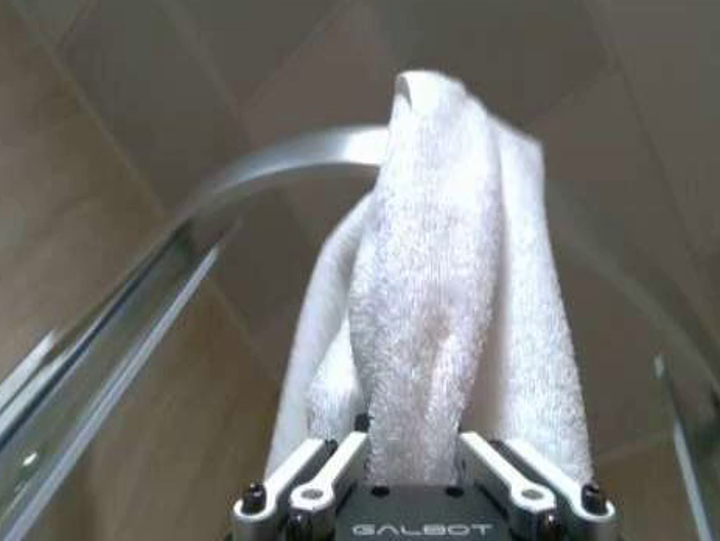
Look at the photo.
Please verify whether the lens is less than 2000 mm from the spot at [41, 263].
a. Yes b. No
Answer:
a.
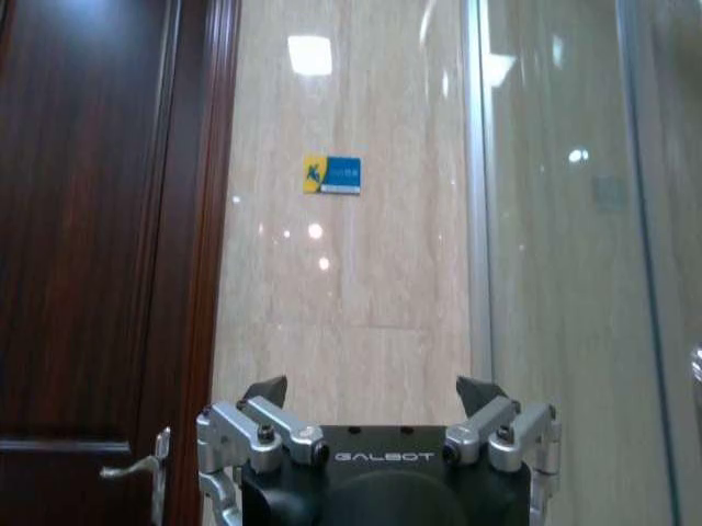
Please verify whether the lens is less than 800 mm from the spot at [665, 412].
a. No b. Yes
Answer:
b.
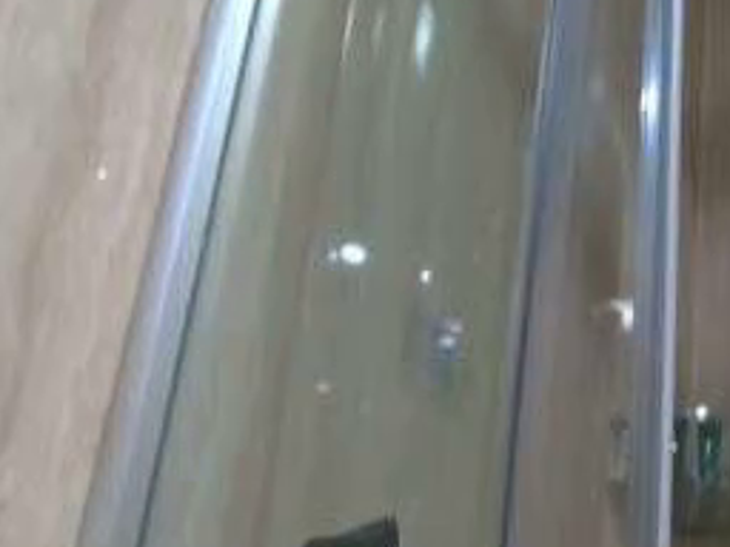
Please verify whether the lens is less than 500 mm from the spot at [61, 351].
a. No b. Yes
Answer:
a.
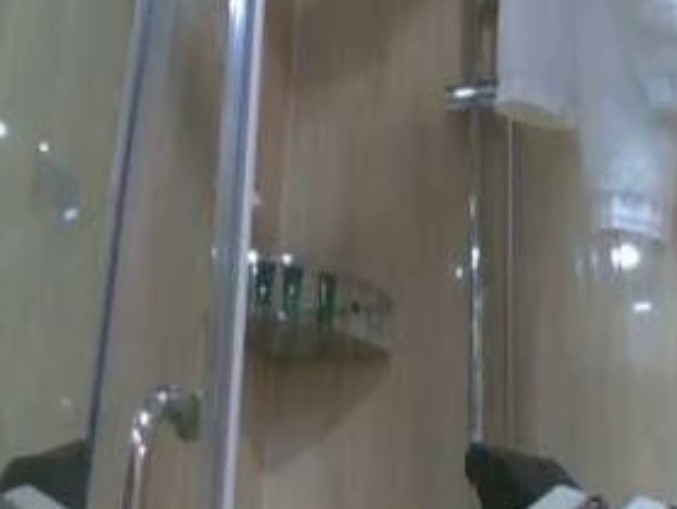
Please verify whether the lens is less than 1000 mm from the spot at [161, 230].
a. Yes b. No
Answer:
a.
